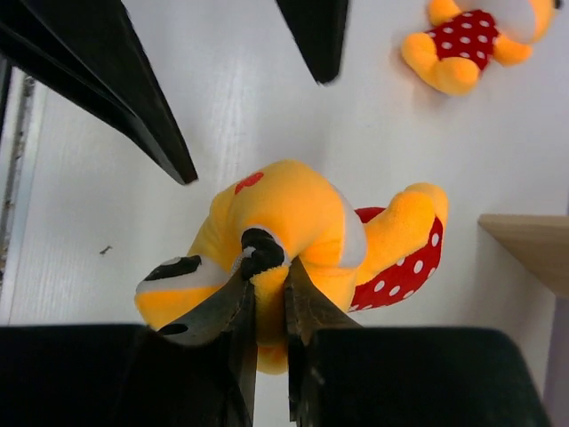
Input: Between point [147, 124] and point [292, 126], what's the distance?
[1] 29.8 cm
[2] 13.9 cm
[3] 9.5 cm
[4] 20.4 cm
Output: 1
Input: Camera-to-point [292, 126] range?
[1] 9.8 cm
[2] 4.9 cm
[3] 39.8 cm
[4] 19.8 cm
Output: 3
Input: Say whether point [251, 288] is located less than 7 cm from the camera that shot this.
[1] No
[2] Yes
Output: 1
Input: Is the separation between point [396, 60] and the camera under 26 cm?
[1] No
[2] Yes
Output: 1
Input: Next: point [147, 124] or point [394, 255], which is closer to the camera?
[1] point [147, 124]
[2] point [394, 255]
Output: 1
Input: Estimate depth: point [391, 79].
[1] 78.1 cm
[2] 43.5 cm
Output: 2
